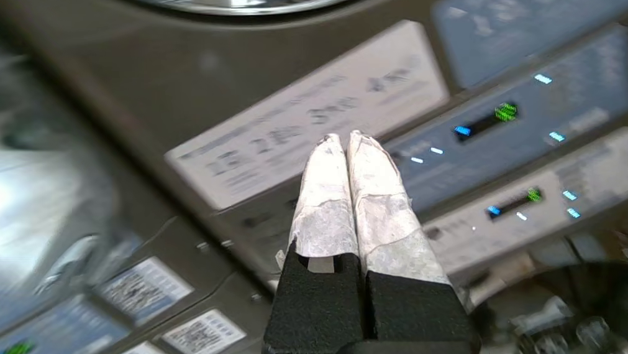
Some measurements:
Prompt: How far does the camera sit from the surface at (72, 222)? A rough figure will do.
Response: 487 millimeters

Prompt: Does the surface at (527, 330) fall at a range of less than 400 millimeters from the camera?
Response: no

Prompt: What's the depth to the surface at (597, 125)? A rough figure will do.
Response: 466 millimeters

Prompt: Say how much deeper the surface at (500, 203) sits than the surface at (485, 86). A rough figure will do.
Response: 90 millimeters

